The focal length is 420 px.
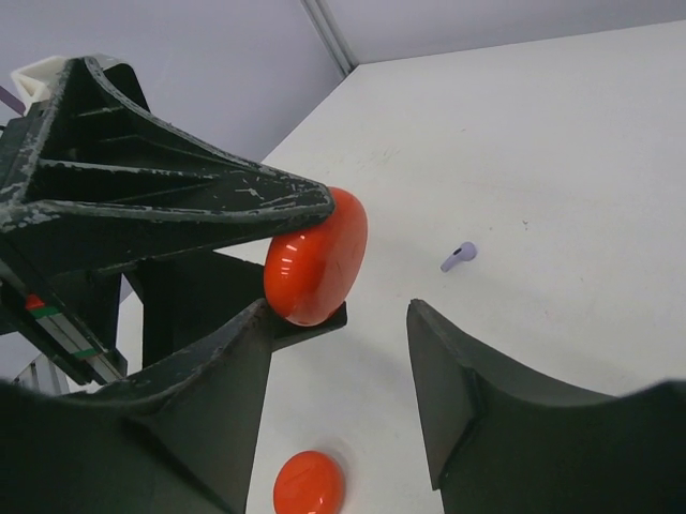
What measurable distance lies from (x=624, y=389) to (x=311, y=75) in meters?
0.76

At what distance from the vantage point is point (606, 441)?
0.142ft

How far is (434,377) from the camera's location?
0.346 feet

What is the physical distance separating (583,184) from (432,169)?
0.516ft

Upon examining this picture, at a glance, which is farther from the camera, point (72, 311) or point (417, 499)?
point (417, 499)

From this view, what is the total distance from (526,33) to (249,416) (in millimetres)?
616

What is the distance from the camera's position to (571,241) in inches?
12.33

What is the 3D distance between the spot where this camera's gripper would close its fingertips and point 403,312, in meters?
0.21

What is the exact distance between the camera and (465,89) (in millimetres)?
534

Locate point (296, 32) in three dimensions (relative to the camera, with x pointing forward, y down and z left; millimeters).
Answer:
(768, -422, 89)

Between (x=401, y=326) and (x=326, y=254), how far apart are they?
228mm

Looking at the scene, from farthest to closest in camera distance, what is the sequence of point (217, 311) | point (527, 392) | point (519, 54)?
1. point (519, 54)
2. point (217, 311)
3. point (527, 392)

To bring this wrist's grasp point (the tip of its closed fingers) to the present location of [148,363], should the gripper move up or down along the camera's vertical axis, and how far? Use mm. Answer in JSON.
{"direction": "down", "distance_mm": 20}

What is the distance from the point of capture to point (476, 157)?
43.3 centimetres

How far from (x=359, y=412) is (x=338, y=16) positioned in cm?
71.4

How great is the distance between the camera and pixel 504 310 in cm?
30.4

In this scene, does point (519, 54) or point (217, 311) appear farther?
point (519, 54)

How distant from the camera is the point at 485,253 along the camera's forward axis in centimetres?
34.6

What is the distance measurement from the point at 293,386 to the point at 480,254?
19.4 centimetres

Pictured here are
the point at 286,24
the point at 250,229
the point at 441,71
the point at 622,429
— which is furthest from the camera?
the point at 286,24

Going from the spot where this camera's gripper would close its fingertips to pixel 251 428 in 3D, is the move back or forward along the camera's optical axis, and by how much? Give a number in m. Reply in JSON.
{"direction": "back", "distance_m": 0.037}

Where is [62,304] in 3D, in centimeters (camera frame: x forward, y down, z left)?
(11.5, 1.2, 7.8)

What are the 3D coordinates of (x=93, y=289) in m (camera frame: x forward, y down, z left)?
(0.135, 0.010, 0.082)

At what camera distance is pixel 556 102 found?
1.405ft

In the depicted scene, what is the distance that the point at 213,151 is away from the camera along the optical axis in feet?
0.44

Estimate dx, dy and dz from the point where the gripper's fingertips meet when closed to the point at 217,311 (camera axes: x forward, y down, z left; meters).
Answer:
(0.012, 0.002, 0.048)

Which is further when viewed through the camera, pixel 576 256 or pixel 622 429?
pixel 576 256
